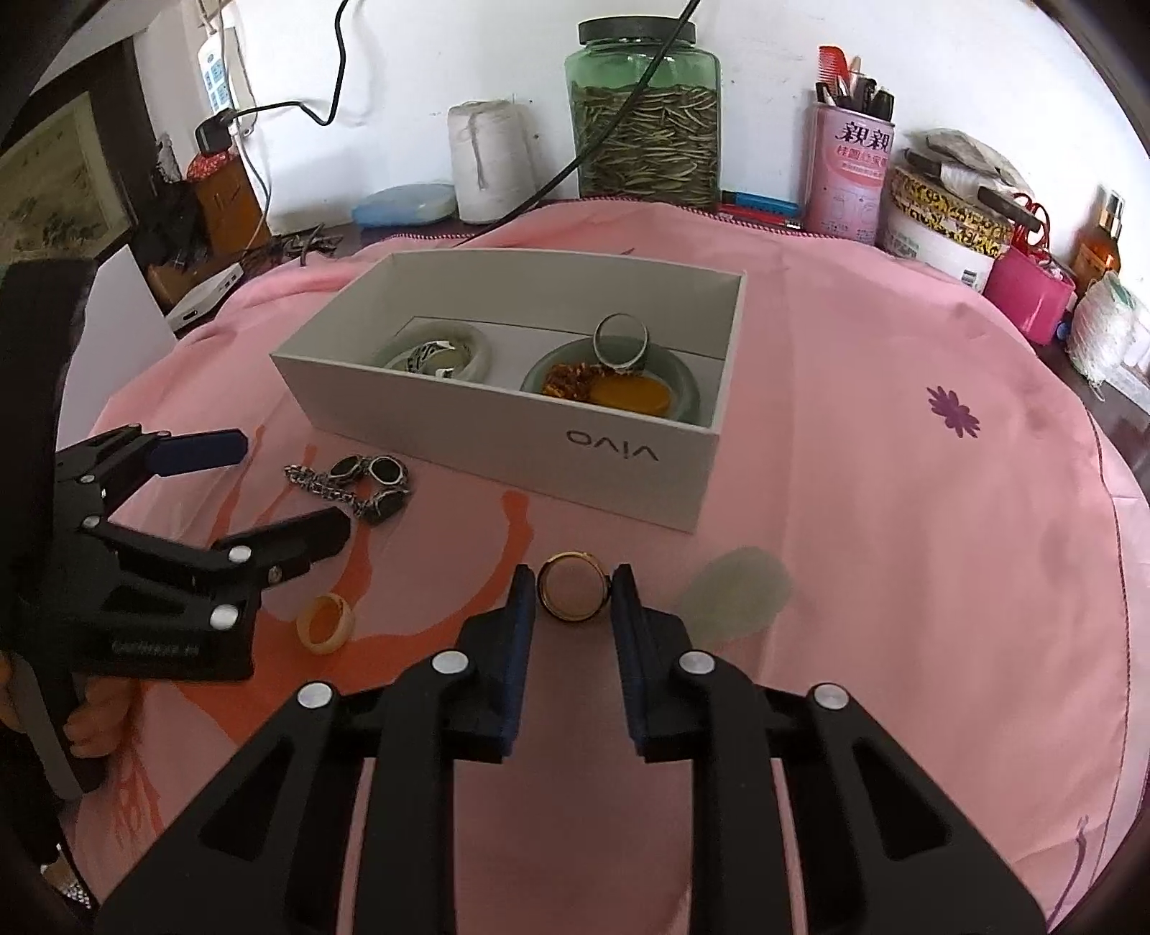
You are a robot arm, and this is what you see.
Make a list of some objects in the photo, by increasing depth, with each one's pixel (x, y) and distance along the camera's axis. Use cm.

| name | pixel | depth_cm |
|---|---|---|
| beige ring | [342, 633] | 12.3 |
| silver black bracelet | [390, 475] | 16.1 |
| silver ring | [440, 358] | 18.3 |
| pink pen holder can | [849, 154] | 20.0 |
| white vivo box | [529, 303] | 20.6 |
| white paper roll | [492, 173] | 31.0 |

